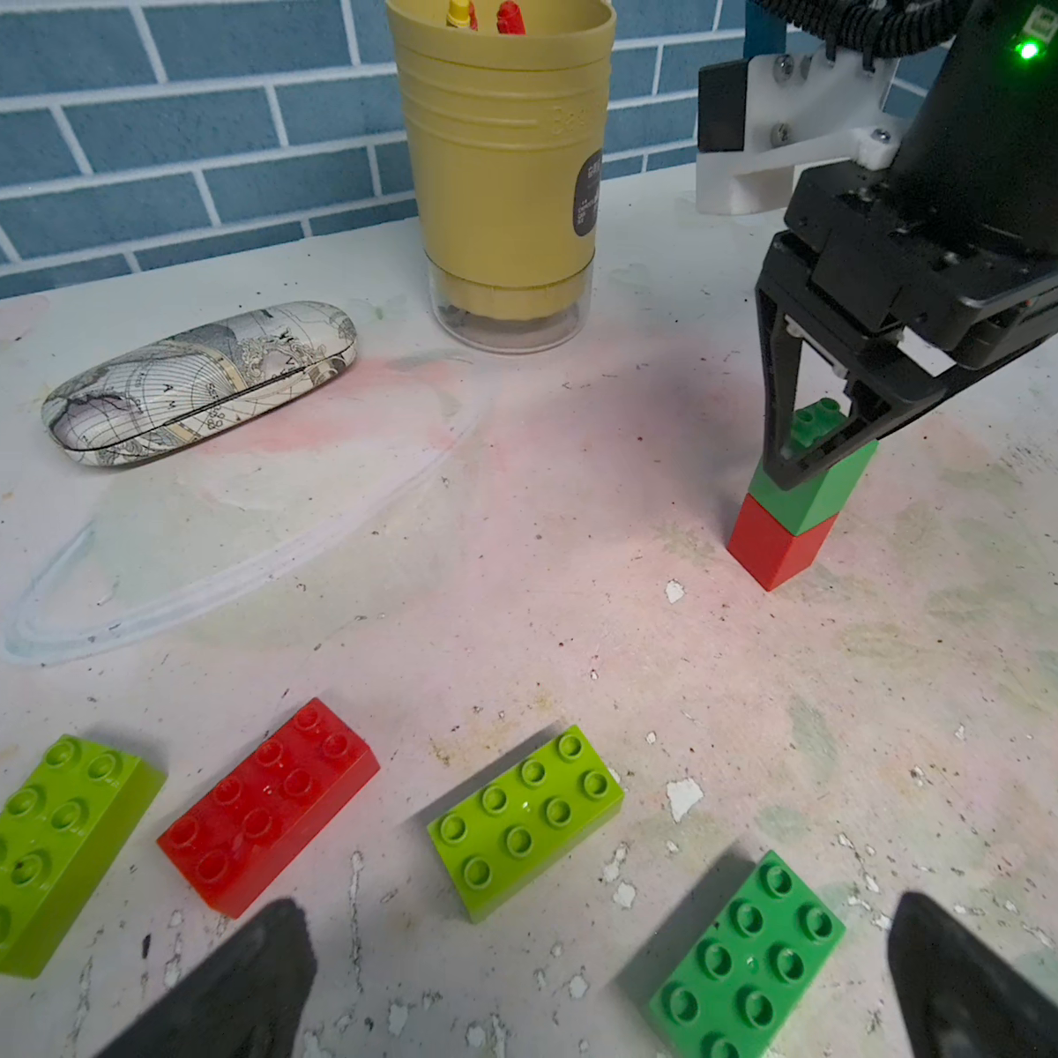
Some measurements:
1. Width of the loose brick greater than 0.08 meters?
no
2. How far from the loose brick at (267, 806) is the long green brick at (743, 962)?
0.17 meters
3. How far off is the loose brick from whoever took this picture?
0.21 meters
